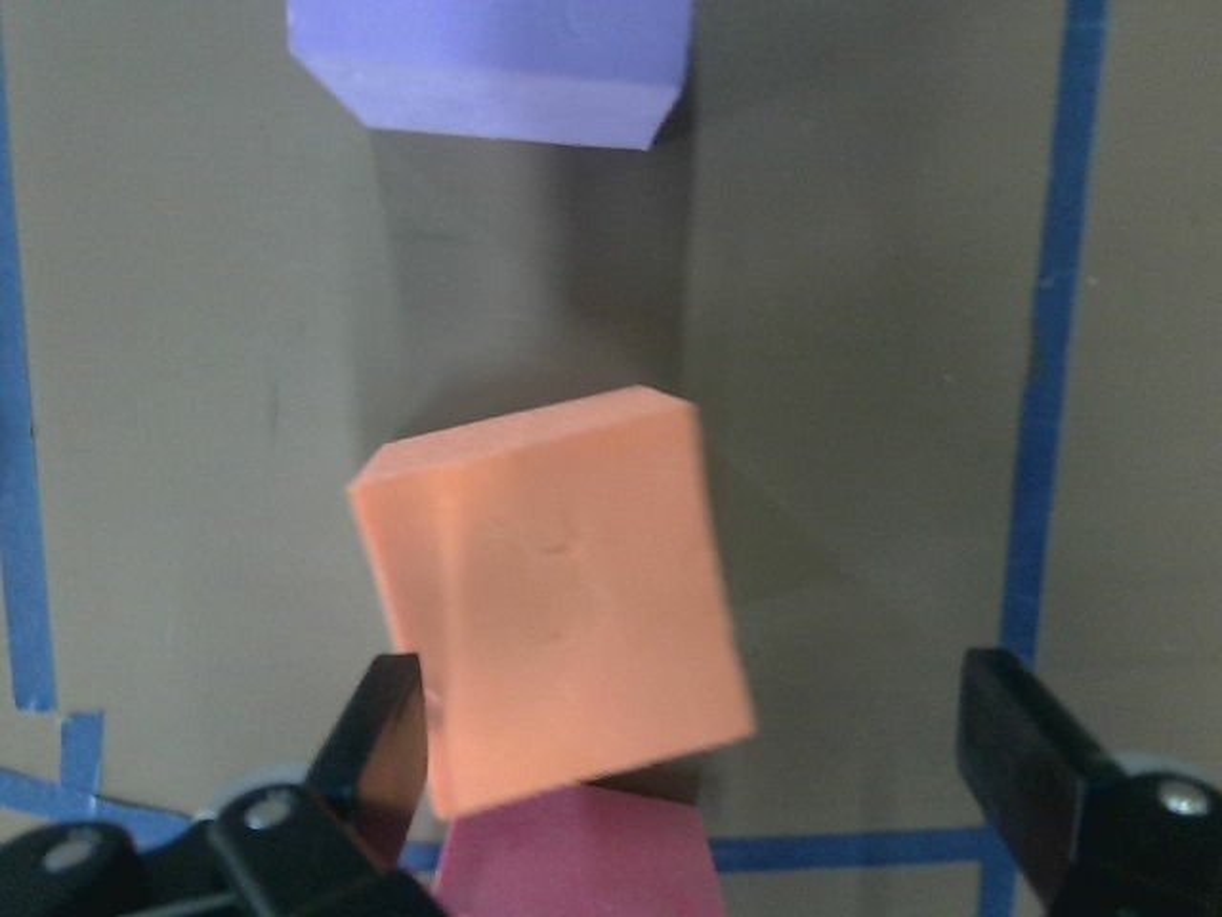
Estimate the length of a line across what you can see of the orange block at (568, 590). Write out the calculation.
Physical span: about 5.7 cm
Edge pixels: (394, 638), (715, 550)
Apparent span = sqrt((715 - 394)^2 + (638 - 550)^2) = 333 px
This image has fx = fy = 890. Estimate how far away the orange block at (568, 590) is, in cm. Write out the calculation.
Distance = focal length * physical span / apparent span = 890 * 5.7 / 333 = 15.2 cm
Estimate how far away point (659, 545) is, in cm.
15.4
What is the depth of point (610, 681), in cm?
15.7
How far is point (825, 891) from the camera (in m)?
0.234
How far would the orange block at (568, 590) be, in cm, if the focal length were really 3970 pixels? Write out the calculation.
Distance = focal length * physical span / apparent span = 3970 * 5.7 / 333 = 68.0 cm
